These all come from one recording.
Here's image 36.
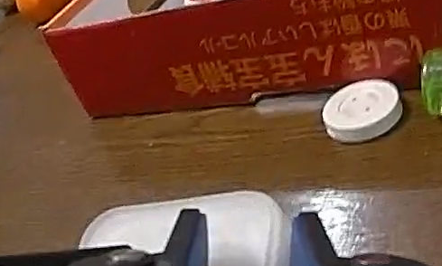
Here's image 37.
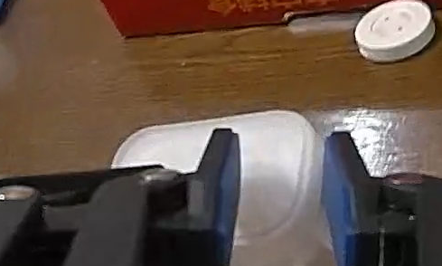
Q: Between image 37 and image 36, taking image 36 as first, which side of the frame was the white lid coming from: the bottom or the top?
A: The bottom
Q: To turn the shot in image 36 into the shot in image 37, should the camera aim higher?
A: No
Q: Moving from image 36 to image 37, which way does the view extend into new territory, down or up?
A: Down
